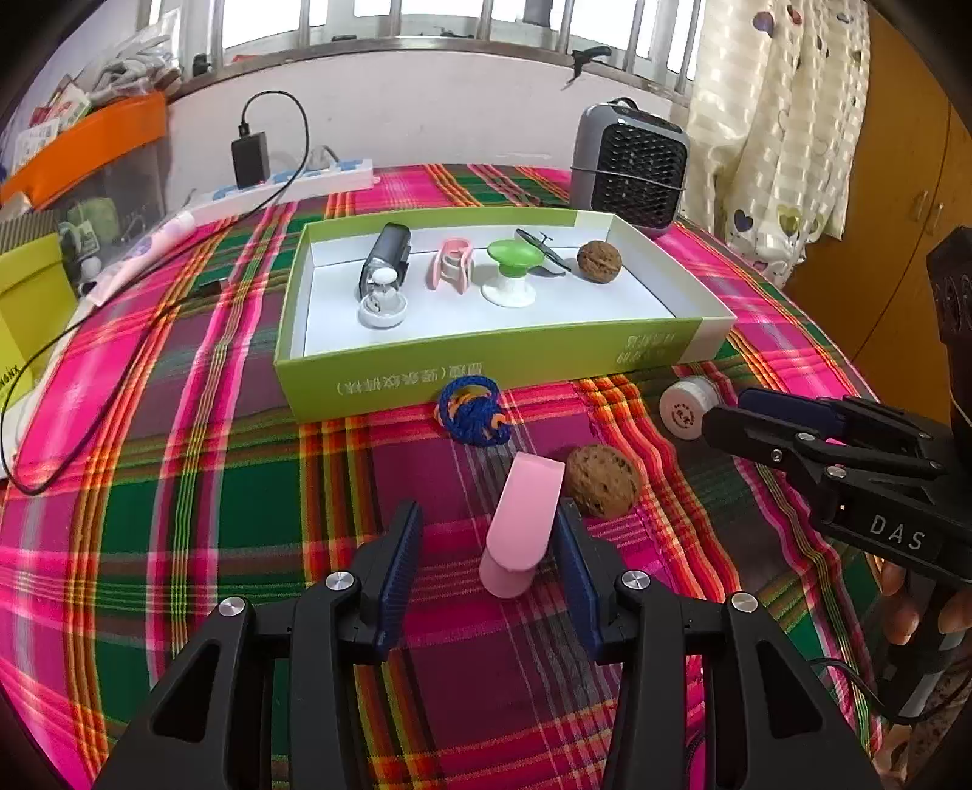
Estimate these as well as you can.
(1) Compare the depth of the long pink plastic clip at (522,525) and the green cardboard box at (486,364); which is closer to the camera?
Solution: the long pink plastic clip
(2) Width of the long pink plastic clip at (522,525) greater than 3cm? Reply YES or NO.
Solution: NO
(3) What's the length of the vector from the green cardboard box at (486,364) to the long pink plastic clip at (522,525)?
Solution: 7.0cm
